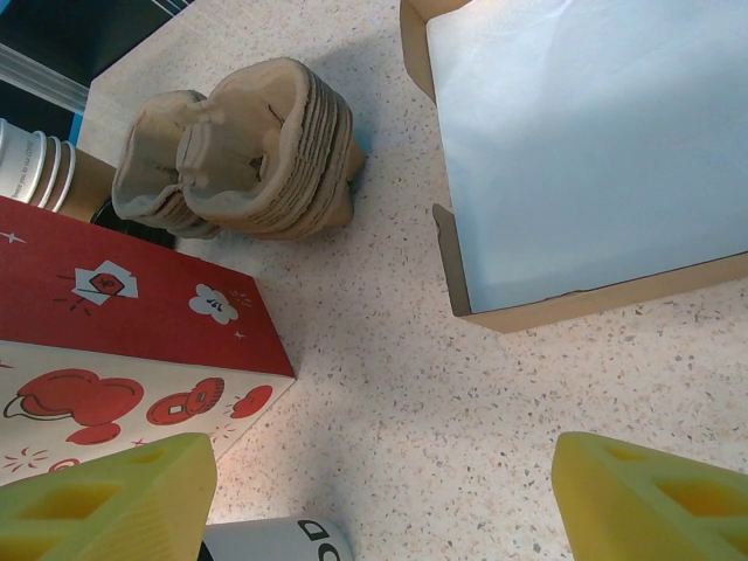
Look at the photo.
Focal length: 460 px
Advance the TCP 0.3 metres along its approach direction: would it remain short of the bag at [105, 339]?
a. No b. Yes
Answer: a.
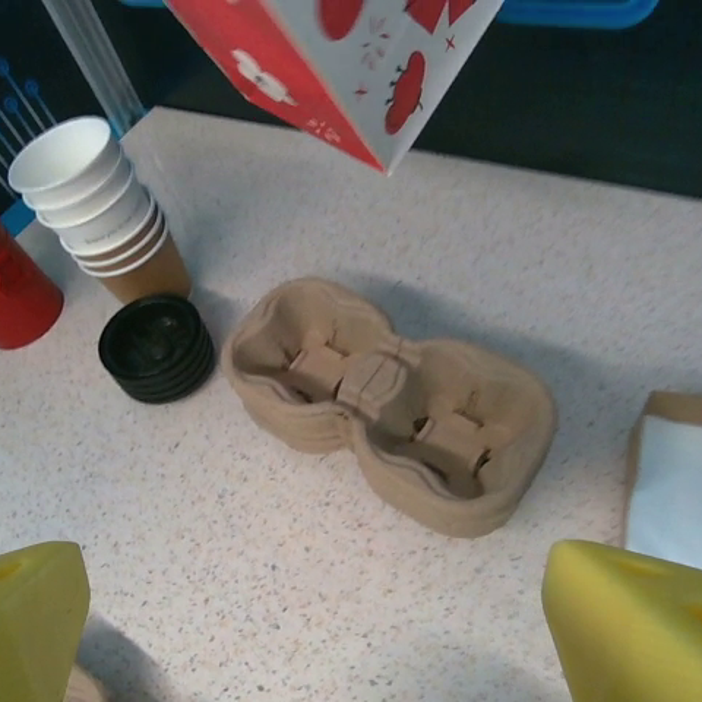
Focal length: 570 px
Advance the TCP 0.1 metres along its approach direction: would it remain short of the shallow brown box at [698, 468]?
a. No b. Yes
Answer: b.
